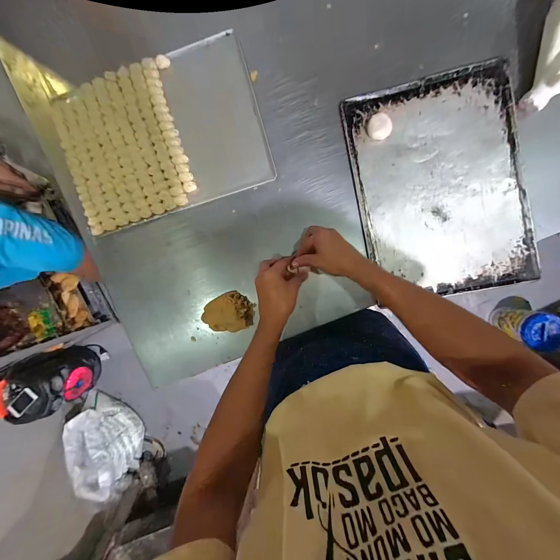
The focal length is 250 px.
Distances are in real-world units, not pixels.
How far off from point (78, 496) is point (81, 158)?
1934 millimetres

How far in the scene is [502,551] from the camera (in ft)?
0.503

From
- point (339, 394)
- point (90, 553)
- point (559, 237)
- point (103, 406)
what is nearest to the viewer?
point (339, 394)

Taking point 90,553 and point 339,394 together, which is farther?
point 90,553

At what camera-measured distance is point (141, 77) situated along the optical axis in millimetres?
579

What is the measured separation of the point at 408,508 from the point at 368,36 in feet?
2.639

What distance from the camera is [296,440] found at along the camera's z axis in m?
0.315

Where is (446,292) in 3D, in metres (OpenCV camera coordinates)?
(0.375, 0.028, 0.570)

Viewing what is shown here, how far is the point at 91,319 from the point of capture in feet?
4.859

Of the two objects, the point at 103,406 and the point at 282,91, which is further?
the point at 103,406

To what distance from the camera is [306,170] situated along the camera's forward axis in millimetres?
581

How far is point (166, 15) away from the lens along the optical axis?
0.700 metres

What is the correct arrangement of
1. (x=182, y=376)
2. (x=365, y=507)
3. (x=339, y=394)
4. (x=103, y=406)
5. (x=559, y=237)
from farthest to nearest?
(x=103, y=406)
(x=559, y=237)
(x=182, y=376)
(x=339, y=394)
(x=365, y=507)

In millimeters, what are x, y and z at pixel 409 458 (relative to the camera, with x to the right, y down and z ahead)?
(126, 174, 247)

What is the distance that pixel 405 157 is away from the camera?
0.554 m

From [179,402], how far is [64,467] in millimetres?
667

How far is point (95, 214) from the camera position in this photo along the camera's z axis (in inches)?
23.91

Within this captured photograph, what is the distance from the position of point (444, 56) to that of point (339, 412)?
72.9 cm

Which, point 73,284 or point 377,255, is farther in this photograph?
point 73,284

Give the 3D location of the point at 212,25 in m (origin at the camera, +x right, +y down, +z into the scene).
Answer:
(-0.197, -0.747, 0.742)

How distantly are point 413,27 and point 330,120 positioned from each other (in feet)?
0.809

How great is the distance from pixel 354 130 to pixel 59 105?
2.304 ft

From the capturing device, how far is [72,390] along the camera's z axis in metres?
1.476
